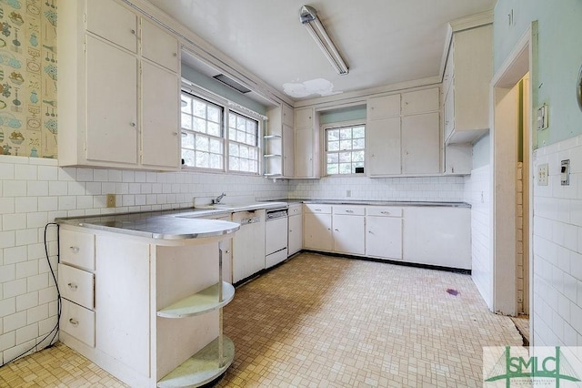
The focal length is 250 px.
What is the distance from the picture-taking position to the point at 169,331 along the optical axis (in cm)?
148

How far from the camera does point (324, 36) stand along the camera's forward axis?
2777 mm

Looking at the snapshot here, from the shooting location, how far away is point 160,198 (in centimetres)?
279

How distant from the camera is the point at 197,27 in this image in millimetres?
2680

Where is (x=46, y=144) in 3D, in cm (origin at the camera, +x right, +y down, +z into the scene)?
(-188, -38, 196)

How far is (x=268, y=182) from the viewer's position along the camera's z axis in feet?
15.7

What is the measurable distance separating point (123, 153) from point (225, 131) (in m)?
1.77

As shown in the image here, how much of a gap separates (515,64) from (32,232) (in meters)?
3.81

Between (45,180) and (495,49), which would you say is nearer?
(45,180)

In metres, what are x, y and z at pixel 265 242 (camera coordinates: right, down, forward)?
(-0.35, 0.67, 3.53)

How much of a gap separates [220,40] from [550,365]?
12.4 ft

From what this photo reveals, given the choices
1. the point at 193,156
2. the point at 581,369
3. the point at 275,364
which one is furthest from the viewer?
the point at 193,156

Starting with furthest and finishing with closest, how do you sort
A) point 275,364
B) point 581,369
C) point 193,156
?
1. point 193,156
2. point 275,364
3. point 581,369

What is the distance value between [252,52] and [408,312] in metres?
3.39

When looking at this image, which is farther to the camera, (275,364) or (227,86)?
(227,86)

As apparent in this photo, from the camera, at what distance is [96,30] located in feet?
6.36

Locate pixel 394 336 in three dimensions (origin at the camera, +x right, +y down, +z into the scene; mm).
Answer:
(816, 1125, 2010)

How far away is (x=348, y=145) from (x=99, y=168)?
3.97 meters

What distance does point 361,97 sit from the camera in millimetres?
4445

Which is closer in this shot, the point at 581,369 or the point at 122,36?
the point at 581,369

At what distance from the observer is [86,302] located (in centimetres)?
174

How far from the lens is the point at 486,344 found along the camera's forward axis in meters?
1.90

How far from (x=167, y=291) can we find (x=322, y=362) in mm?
1116
